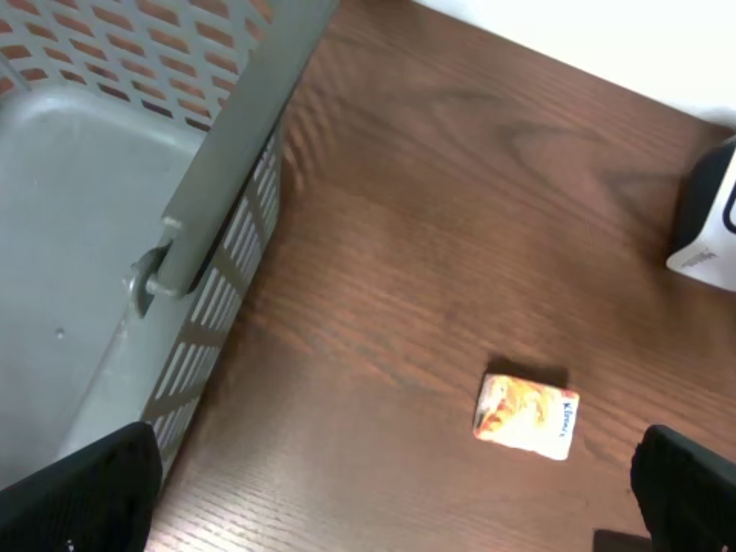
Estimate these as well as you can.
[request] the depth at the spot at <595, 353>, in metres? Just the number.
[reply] 0.431
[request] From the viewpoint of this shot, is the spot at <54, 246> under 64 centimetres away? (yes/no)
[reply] yes
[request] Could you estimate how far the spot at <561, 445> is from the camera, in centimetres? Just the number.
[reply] 38.1
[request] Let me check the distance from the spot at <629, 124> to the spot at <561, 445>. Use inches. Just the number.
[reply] 12.5
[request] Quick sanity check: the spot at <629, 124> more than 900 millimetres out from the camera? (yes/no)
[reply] no
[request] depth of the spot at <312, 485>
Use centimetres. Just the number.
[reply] 39.7
